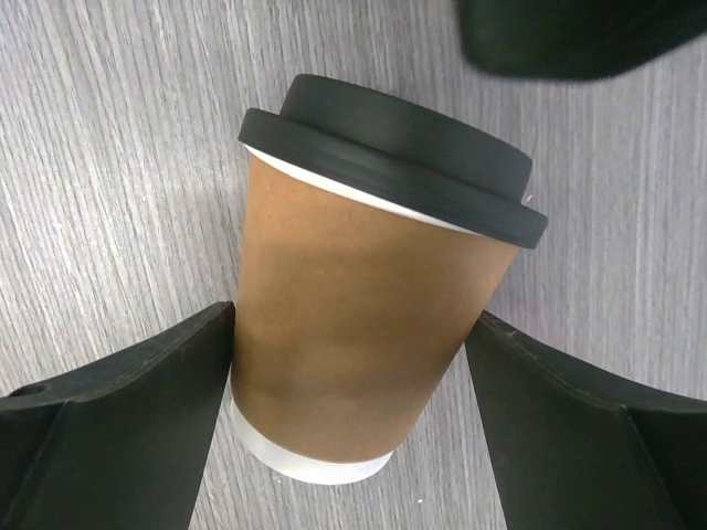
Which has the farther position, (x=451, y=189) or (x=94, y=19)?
(x=94, y=19)

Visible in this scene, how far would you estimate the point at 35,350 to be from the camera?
0.167 metres

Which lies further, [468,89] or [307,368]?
[468,89]

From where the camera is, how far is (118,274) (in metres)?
0.165

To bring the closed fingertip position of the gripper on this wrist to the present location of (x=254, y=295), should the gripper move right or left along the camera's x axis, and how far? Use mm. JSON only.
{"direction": "left", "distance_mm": 24}

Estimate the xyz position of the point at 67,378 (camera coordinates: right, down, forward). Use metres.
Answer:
(-0.055, 0.022, 0.082)

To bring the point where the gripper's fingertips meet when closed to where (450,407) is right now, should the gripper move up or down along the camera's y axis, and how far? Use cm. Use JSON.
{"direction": "down", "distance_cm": 4.9}

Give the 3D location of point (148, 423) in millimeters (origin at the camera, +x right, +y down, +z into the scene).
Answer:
(-42, 33, 88)

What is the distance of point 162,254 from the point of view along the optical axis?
0.545ft

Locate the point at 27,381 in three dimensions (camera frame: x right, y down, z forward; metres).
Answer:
(-0.130, 0.046, 0.169)

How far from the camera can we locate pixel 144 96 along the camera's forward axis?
0.499 feet

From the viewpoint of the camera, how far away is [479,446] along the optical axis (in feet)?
0.689

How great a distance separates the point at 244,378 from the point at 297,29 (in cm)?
12.2

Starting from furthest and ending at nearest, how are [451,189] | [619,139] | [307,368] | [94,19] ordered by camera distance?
1. [619,139]
2. [94,19]
3. [307,368]
4. [451,189]

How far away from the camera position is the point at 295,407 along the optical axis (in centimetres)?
11.8

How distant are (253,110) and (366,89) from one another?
1.04 inches

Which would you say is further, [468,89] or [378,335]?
[468,89]

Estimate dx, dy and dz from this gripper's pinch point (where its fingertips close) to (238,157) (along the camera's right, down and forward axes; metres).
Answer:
(-0.041, -0.058, 0.013)

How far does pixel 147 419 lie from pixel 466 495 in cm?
18.2

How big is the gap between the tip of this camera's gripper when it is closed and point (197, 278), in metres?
0.064

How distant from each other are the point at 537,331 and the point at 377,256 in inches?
5.36

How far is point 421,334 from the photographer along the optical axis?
10.7 cm

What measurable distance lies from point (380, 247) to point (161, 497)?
0.073m

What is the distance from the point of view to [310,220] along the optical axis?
0.094 metres

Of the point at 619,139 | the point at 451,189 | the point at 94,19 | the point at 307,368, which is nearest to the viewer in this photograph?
the point at 451,189

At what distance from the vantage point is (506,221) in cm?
9.3

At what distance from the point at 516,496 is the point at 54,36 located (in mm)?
195
